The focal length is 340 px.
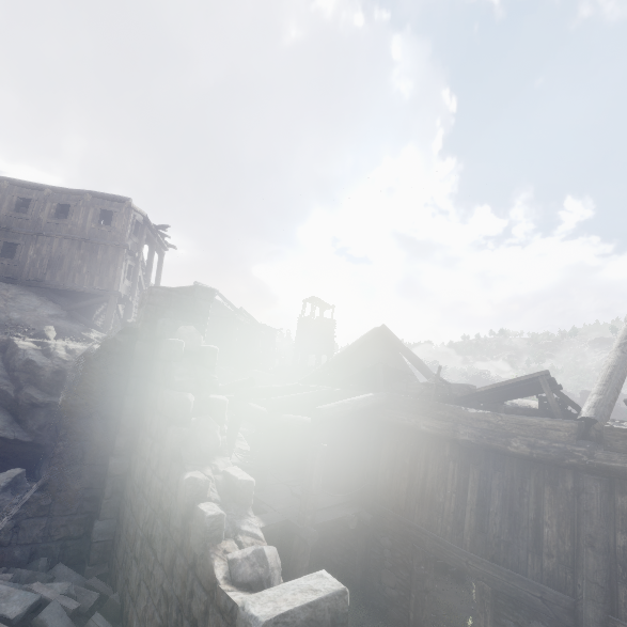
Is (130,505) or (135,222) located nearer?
(130,505)

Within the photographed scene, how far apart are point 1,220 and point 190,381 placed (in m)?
21.6

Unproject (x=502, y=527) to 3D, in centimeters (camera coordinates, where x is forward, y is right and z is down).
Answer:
(664, 374, 425)

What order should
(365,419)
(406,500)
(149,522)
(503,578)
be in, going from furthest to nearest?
(365,419) → (406,500) → (503,578) → (149,522)

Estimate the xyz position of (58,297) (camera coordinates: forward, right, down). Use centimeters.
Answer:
(1921, -1436, -83)

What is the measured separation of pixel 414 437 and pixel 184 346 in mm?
6165

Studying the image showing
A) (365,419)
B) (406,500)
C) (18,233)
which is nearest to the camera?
(406,500)

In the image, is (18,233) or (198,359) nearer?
(198,359)

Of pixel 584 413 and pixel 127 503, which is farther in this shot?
pixel 584 413

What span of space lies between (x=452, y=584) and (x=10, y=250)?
3025cm

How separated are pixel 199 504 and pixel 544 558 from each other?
6334 millimetres

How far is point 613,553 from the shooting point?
5368 mm

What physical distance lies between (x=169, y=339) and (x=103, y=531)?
142 inches

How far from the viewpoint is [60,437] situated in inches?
236

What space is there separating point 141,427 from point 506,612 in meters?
7.55

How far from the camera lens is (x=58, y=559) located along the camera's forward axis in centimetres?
576

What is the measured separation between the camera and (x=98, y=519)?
232 inches

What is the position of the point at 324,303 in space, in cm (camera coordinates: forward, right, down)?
(4056, 127, -98)

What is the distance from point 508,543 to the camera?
648 centimetres

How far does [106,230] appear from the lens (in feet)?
65.0

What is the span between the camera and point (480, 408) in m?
8.77

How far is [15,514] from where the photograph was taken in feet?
18.2

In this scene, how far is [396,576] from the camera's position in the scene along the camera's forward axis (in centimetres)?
797
